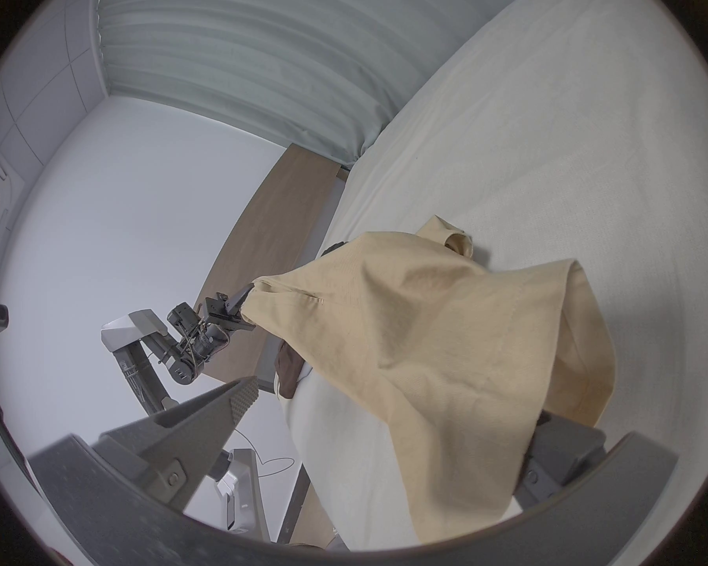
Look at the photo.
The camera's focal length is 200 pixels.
The distance from the camera to point (262, 363) is 91 centimetres.
Point (359, 103) lies at roughly 88 centimetres from the camera.
Measured from the camera, point (309, 183) is 120 centimetres away.
Out of point (220, 122) and point (510, 242), closest to the camera is point (510, 242).
The depth of point (372, 134) is 105 centimetres.
The camera sees point (209, 205) at a depth of 99 centimetres.
